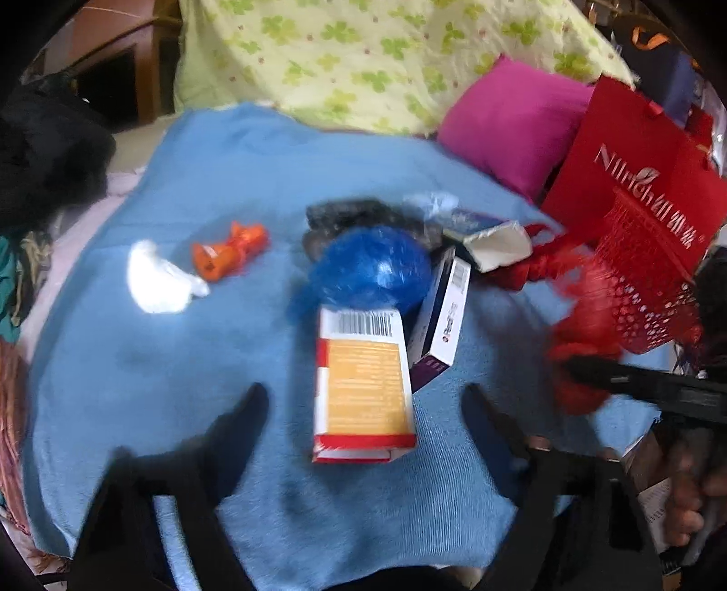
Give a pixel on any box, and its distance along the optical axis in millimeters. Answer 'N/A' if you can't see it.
column 364, row 382, 131 millimetres
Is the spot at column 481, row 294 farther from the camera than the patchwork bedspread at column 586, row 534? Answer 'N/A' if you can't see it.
N/A
